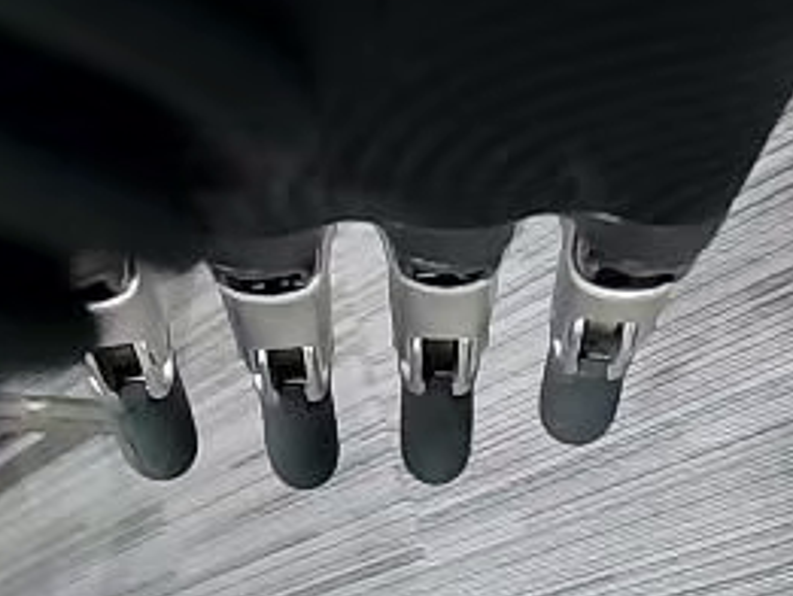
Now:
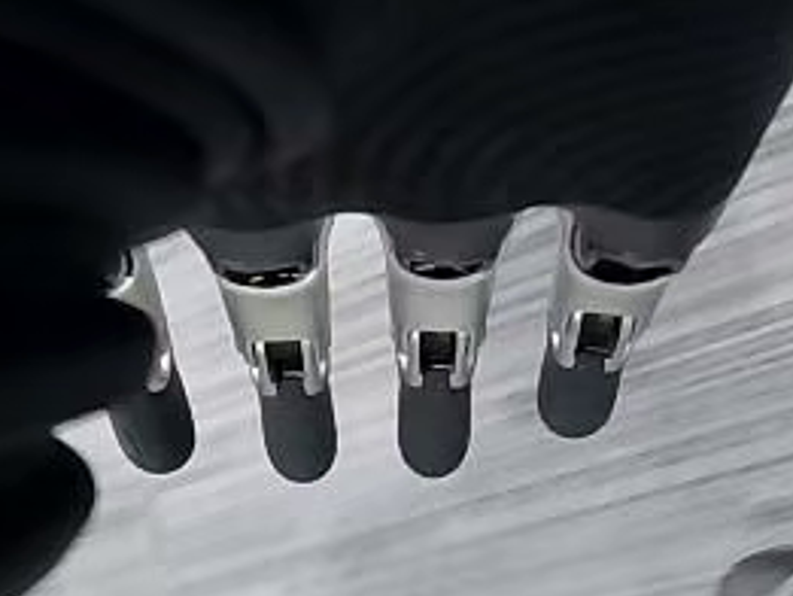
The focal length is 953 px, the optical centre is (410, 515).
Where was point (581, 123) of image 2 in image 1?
on the gripper
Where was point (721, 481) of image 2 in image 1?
out of view
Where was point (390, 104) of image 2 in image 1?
on the gripper
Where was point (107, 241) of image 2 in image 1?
on the gripper
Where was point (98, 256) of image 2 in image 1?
on the gripper
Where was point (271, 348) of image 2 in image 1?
on the gripper
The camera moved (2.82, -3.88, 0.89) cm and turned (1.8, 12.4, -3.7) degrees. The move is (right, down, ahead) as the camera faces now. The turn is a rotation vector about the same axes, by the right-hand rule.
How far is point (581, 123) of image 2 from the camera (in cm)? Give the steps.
In image 1: it moves with the camera, so can't triangulate
Depth by eye ≈ 8.4 cm
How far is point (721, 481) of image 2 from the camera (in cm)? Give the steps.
In image 1: out of view, so can't triangulate
Depth by eye ≈ 64.3 cm
